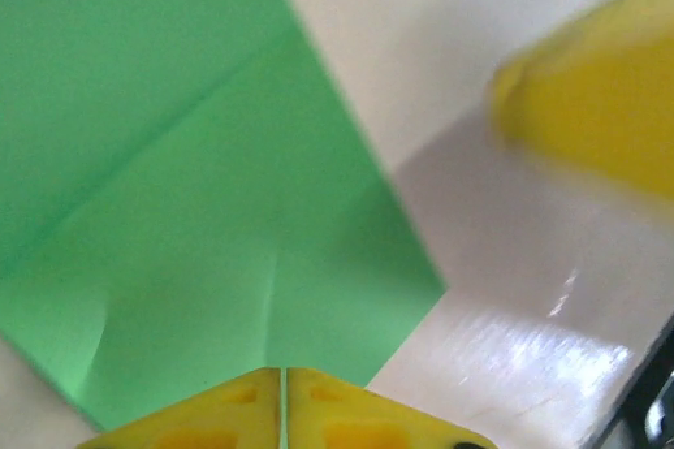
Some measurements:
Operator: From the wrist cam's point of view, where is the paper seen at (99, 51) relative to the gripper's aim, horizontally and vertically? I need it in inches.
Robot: left: 2, then up: 2
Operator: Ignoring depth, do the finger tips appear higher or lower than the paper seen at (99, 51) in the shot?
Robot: lower
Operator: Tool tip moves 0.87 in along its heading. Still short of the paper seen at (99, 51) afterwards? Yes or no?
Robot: yes
